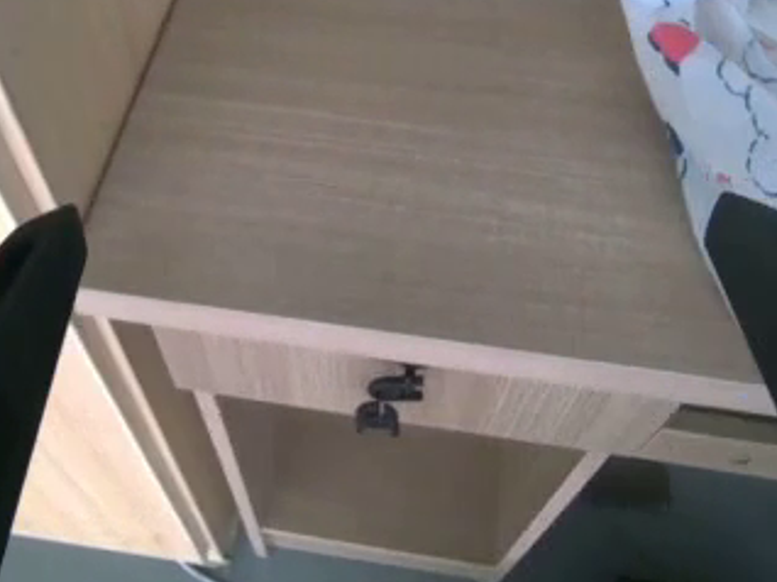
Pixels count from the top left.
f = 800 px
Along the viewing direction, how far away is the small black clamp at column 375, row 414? 44.2 cm
